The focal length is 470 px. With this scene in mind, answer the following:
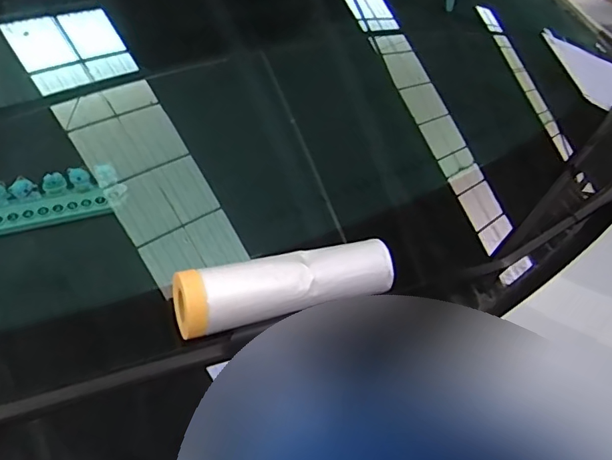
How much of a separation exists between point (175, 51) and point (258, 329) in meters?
2.534

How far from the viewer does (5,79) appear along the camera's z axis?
2.136 meters

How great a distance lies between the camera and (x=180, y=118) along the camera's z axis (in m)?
2.709

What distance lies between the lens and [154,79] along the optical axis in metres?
2.618

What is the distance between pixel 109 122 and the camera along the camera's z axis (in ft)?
8.860

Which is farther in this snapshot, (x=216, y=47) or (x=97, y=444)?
(x=216, y=47)

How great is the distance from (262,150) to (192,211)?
0.553 meters

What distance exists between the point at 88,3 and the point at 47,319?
254.2 cm

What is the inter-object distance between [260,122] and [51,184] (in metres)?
2.279

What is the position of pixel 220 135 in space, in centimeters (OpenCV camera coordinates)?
(-49.0, -54.0, 270.9)

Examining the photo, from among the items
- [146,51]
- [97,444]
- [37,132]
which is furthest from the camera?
[146,51]

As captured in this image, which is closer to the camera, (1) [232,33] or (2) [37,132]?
(2) [37,132]

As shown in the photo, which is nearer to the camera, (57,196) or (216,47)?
(57,196)

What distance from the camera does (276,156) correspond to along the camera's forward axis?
268.9cm

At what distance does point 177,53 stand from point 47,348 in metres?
2.529

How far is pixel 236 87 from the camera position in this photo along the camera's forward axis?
8.809 feet

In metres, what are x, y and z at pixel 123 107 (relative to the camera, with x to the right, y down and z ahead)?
(-1.034, -0.696, 2.692)

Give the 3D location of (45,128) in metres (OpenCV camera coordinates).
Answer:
(-1.310, -0.511, 2.380)

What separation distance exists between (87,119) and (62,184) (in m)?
2.380

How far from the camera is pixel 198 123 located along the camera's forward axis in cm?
269.9

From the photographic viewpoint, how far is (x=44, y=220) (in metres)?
0.474

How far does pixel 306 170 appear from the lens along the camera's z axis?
268.0 centimetres

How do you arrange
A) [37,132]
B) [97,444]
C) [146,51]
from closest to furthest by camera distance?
[97,444] < [37,132] < [146,51]
